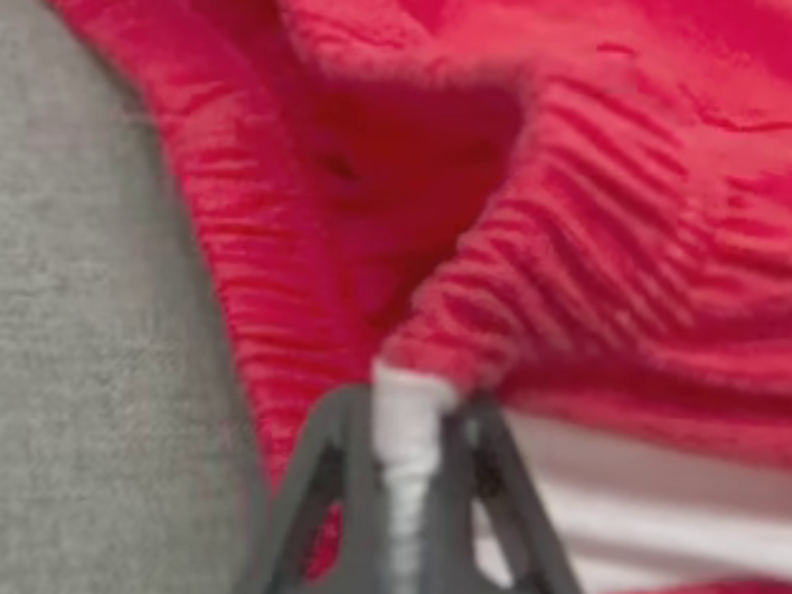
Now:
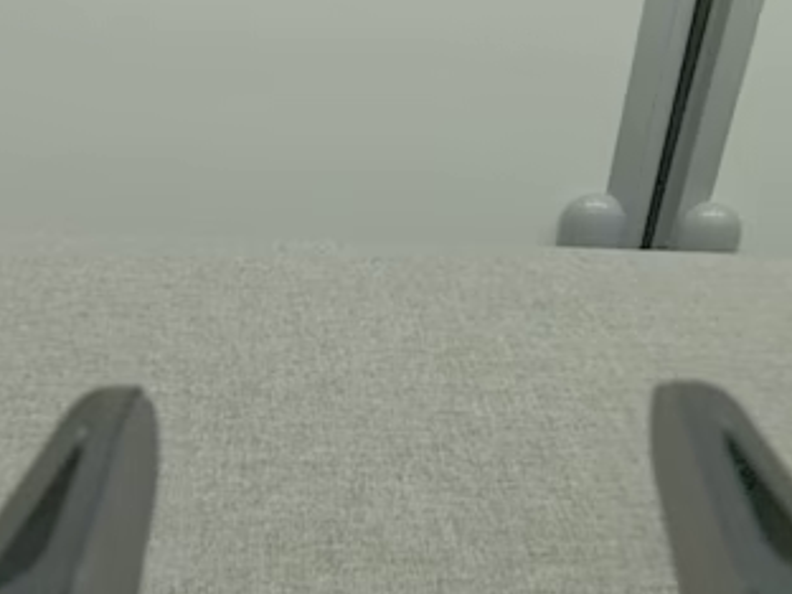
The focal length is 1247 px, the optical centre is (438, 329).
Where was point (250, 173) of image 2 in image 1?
out of view
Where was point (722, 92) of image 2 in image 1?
out of view
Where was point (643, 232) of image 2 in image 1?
out of view
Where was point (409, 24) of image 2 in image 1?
out of view
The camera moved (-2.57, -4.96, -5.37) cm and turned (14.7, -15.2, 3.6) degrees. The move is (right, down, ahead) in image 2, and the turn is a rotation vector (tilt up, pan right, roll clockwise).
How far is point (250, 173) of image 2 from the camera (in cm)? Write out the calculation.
Match in image 1: out of view, so can't triangulate
Depth by eye ≈ 73.9 cm
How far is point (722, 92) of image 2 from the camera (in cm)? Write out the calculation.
Match in image 1: out of view, so can't triangulate
Depth by eye ≈ 74.6 cm
